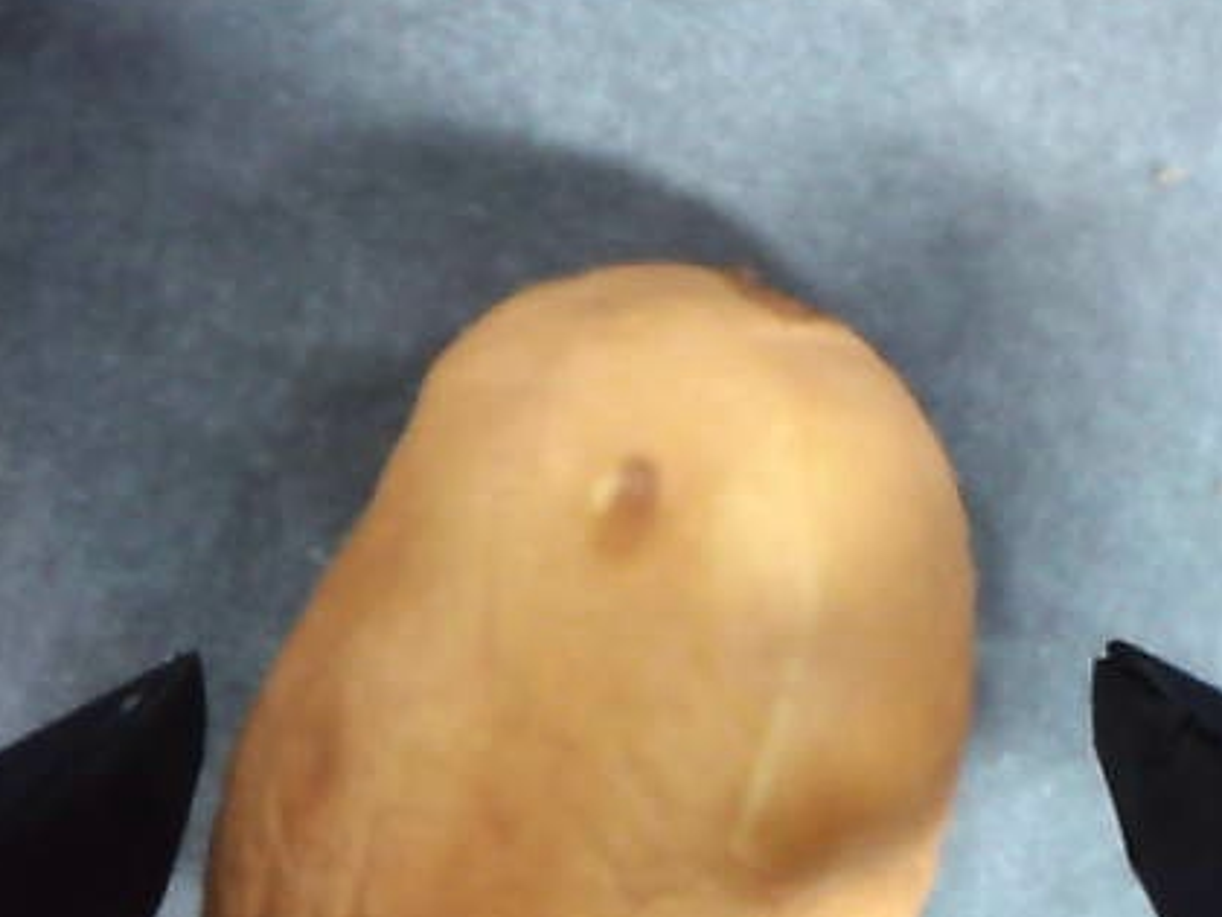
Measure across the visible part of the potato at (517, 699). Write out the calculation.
Actual size ≈ 5.9 cm
Edges: (267, 680), (966, 734)
Apparent size = √((966 - 267)² + (734 - 680)²) = 701 px
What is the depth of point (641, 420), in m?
0.103
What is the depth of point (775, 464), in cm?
10.3
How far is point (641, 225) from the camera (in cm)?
13.7
